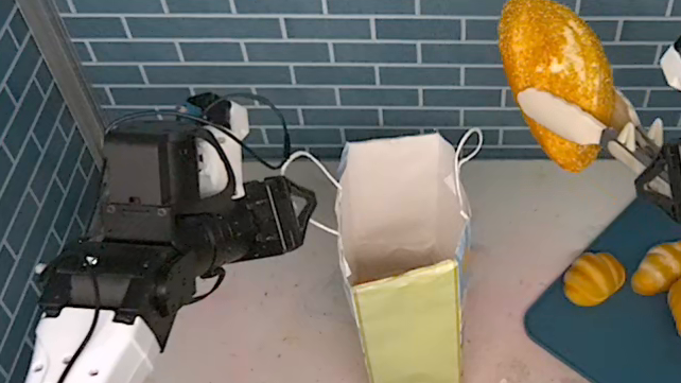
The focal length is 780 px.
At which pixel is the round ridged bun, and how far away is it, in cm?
(593, 280), 104.7 cm
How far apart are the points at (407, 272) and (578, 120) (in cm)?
22.4
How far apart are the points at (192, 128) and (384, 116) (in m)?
0.645
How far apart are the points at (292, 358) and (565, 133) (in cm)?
51.0
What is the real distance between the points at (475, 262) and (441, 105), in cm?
25.9
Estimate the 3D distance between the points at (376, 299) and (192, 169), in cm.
25.0
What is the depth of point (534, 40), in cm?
72.2
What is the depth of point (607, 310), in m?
1.064
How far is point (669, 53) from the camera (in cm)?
60.3
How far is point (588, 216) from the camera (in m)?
1.192
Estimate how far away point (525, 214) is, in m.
1.191
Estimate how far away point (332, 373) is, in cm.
100.5
